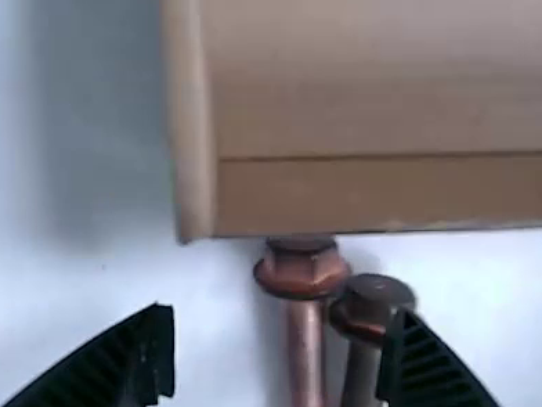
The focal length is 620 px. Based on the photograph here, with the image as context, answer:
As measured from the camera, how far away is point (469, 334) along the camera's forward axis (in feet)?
0.530

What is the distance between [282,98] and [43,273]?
0.070m

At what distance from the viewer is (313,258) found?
0.449 ft

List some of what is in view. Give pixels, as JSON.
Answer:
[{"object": "cardboard box", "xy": [412, 188]}]

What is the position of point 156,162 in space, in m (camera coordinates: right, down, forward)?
(-0.026, -0.010, 0.143)

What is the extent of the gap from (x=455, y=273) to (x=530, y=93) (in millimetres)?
44

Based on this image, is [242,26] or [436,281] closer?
[242,26]

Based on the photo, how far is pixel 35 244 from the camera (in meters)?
0.144

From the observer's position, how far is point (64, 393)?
9.9cm

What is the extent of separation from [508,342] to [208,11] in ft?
0.357

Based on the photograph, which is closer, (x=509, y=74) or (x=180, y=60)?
(x=180, y=60)

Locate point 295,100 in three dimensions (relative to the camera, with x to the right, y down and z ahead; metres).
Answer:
(0.005, -0.022, 0.137)

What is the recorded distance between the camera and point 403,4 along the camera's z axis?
0.450 feet

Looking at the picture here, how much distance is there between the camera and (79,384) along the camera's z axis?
10.2 cm

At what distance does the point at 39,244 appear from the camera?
14.4 cm

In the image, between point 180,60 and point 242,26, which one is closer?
point 180,60

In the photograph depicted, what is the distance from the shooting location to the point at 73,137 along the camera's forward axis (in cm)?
14.0

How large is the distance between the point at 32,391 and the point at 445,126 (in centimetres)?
10.0
